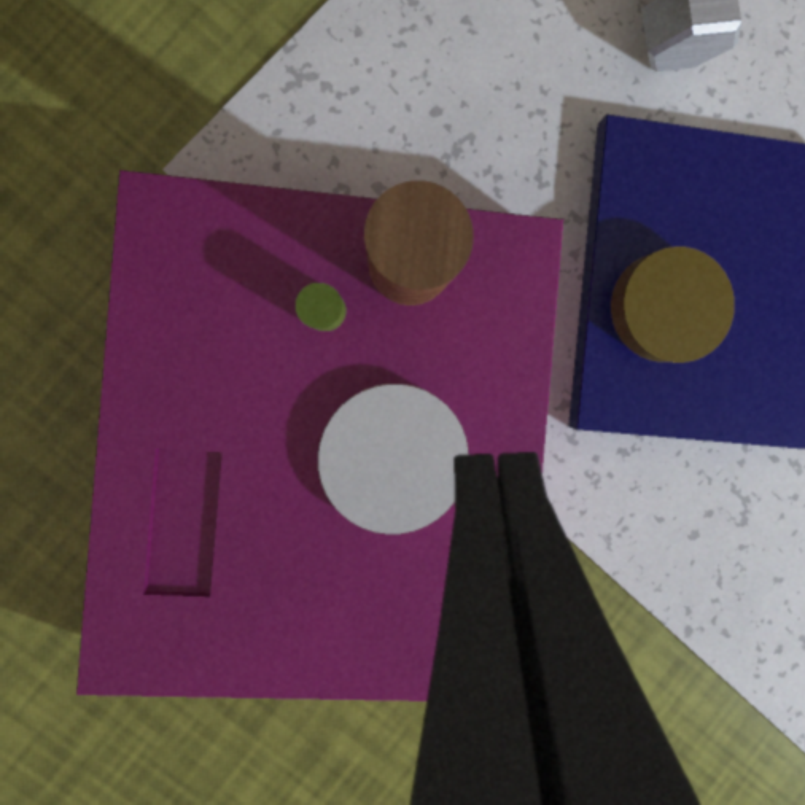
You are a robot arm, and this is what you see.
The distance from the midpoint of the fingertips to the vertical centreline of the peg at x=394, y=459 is 19 millimeters.
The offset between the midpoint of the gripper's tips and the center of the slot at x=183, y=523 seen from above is 89 millimeters.
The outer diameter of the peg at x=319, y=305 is 14 millimeters.
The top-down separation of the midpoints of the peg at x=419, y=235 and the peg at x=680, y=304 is 98 millimeters.
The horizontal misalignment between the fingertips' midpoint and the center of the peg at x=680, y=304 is 96 millimeters.
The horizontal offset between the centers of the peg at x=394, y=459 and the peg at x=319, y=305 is 53 millimeters.
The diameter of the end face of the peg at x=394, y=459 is 48 millimeters.
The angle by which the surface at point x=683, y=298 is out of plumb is 90°.
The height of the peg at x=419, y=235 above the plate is 48 millimeters.
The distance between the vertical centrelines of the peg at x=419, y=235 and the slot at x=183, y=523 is 111 millimeters.
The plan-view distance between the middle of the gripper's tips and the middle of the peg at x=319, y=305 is 58 millimeters.
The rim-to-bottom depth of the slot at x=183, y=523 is 3 millimeters.
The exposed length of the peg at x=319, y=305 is 18 millimeters.
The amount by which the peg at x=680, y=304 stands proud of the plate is 12 millimeters.
